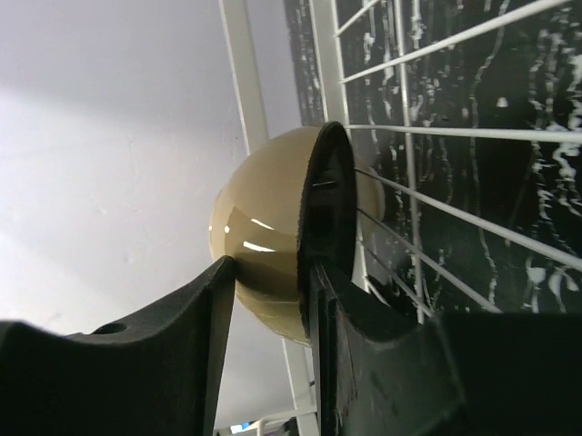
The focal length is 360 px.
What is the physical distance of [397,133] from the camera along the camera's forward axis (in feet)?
0.849

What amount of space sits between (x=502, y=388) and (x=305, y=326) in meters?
0.121

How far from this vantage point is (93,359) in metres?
0.044

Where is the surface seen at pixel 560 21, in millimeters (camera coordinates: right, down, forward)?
(90, -67, 118)

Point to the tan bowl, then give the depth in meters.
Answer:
(264, 227), 0.141 meters

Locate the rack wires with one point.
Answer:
[409,182]

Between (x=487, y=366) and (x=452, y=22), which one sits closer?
(x=487, y=366)

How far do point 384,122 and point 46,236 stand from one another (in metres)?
0.709

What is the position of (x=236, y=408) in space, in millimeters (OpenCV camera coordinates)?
(-136, 464, 881)

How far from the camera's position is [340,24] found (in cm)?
33.8

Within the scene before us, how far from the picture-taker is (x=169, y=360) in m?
0.063

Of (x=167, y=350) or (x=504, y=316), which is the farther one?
(x=167, y=350)

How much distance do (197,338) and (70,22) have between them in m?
0.718

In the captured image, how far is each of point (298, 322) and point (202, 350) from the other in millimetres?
64

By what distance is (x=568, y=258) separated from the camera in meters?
0.132

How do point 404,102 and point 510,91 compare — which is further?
point 404,102

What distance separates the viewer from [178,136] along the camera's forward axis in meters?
0.676

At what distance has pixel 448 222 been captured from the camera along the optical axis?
212mm

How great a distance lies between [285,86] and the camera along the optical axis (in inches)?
26.37
